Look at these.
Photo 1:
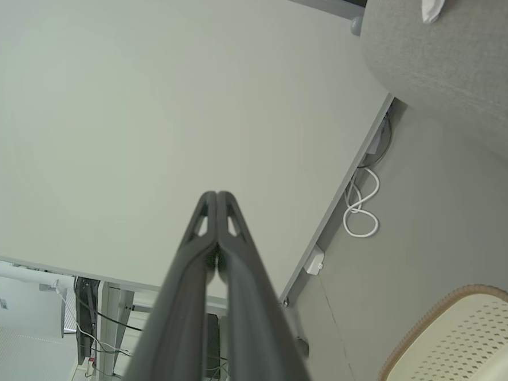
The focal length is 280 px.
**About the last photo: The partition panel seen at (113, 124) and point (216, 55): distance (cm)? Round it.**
Estimated: 32 centimeters.

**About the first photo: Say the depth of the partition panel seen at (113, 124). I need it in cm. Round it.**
It's roughly 68 centimeters from the lens.

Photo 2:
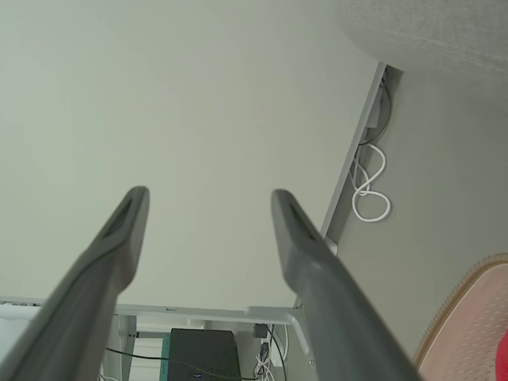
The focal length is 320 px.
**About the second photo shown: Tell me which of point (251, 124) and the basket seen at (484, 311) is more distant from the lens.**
Probably point (251, 124).

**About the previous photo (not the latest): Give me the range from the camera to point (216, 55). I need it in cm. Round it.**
Looks like 64 centimeters.

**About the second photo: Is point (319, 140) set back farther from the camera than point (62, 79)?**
yes

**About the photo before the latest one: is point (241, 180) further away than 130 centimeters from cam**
no

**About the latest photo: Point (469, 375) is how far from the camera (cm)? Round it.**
Somewhere near 48 centimeters.

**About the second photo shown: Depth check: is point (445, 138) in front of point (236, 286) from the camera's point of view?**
yes

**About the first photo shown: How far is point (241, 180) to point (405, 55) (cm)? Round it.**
It's about 56 centimeters.

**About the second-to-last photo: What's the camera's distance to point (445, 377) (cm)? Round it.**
Looks like 48 centimeters.

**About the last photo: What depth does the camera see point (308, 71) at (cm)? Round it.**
Close to 72 centimeters.

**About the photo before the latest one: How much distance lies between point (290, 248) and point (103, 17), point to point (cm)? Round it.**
84 centimeters

